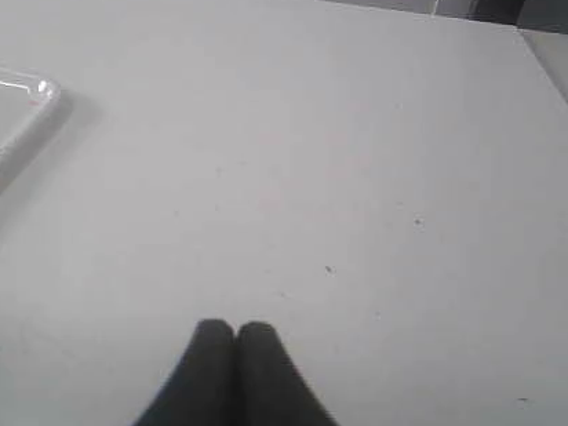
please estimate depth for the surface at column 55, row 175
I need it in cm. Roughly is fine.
The surface at column 55, row 175 sits about 40 cm away.
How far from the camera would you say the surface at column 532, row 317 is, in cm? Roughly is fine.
The depth is 36 cm.
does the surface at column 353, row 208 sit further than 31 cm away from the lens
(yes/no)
Yes.
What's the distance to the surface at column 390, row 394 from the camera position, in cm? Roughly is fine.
31 cm from the camera.
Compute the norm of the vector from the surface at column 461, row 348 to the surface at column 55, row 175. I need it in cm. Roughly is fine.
Roughly 25 cm in a straight line.
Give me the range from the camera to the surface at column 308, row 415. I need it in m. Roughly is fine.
It's about 0.09 m away.
